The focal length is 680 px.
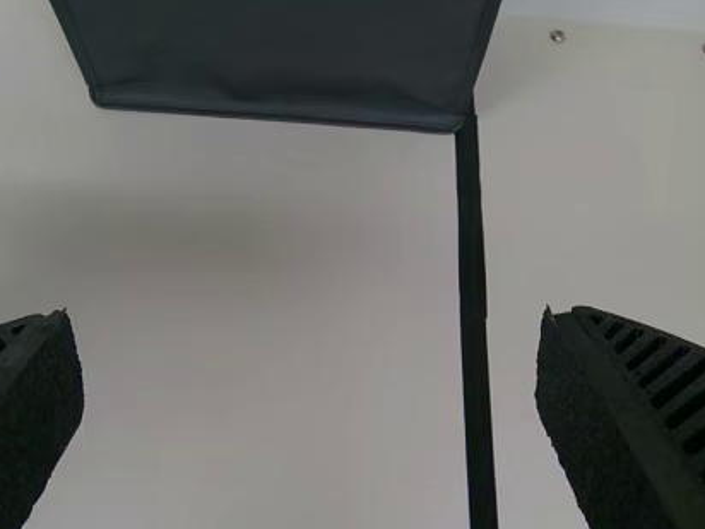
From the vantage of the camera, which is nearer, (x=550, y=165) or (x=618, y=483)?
(x=618, y=483)

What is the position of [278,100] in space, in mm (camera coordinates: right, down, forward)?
(-58, -127, 525)

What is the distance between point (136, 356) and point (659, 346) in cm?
39.8

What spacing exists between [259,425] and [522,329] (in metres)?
0.194

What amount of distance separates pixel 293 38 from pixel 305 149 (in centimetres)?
9.0

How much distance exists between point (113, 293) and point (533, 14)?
1.426ft

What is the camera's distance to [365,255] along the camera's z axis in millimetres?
490

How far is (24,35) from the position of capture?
56.1cm

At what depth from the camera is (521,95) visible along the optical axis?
56.9cm

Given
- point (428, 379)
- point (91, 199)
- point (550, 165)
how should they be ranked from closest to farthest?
point (428, 379)
point (91, 199)
point (550, 165)

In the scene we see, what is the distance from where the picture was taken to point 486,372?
458mm

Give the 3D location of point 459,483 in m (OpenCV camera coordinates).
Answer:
(0.068, 0.140, 0.423)

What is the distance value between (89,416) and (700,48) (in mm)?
595

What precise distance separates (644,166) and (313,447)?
0.348 m

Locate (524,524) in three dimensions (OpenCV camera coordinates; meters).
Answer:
(0.108, 0.163, 0.414)

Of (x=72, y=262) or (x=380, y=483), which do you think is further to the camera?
(x=72, y=262)

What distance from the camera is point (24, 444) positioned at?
9.4 centimetres

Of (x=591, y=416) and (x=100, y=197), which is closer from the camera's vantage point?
(x=591, y=416)

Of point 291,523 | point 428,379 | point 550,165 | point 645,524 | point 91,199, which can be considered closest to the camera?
point 645,524

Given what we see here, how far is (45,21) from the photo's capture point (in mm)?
569

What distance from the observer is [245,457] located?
0.420 metres

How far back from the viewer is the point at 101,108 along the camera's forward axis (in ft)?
1.745

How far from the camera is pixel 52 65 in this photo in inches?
21.57
